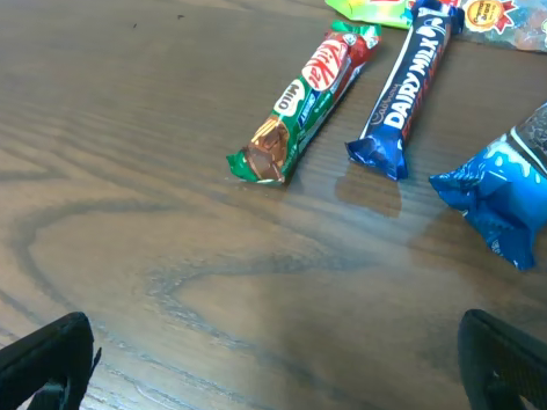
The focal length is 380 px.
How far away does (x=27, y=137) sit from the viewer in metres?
0.254

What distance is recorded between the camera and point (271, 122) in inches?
7.92

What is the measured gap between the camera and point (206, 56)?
10.93 inches

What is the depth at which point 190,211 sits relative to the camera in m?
0.215

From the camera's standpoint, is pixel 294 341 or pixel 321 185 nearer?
pixel 294 341

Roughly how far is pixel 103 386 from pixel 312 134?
17.2 cm

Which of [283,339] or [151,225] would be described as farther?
[151,225]

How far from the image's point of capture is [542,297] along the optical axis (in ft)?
0.579

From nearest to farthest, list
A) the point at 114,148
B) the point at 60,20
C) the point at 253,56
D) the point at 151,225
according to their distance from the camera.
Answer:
1. the point at 151,225
2. the point at 114,148
3. the point at 253,56
4. the point at 60,20

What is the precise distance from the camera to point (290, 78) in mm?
260

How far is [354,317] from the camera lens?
18.0cm

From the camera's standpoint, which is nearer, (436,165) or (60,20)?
(436,165)

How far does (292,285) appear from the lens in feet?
0.623

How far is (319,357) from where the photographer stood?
17.3cm

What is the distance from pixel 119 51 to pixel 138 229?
0.526ft

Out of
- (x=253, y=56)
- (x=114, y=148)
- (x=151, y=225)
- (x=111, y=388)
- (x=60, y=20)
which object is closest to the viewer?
(x=111, y=388)

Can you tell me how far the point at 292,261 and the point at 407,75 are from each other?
123 mm

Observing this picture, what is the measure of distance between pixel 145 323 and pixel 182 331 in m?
0.020

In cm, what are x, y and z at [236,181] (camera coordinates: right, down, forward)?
(-2.2, -1.4, 22.2)

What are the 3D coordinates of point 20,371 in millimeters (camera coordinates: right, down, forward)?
(-49, 32, 71)

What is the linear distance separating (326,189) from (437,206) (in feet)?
0.198

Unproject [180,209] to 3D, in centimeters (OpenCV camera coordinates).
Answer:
(-5.4, 0.2, 21.6)

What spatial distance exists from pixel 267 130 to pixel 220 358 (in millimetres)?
116
